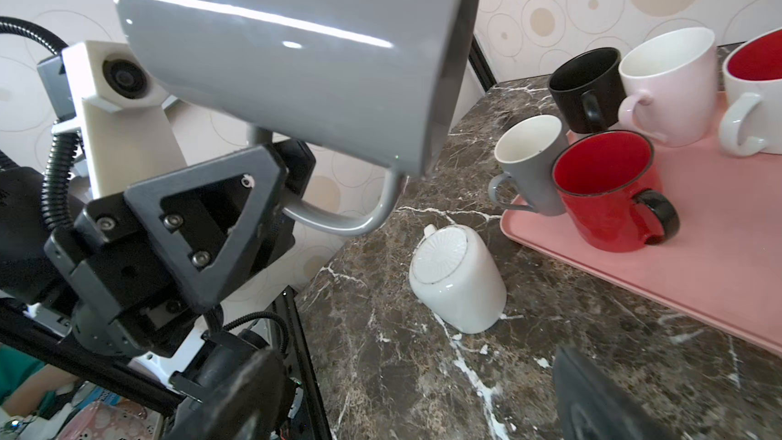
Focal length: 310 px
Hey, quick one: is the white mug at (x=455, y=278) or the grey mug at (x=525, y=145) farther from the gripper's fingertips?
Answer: The grey mug.
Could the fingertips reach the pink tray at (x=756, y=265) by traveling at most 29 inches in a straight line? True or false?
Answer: True.
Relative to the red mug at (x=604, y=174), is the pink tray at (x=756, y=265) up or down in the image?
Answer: Down.
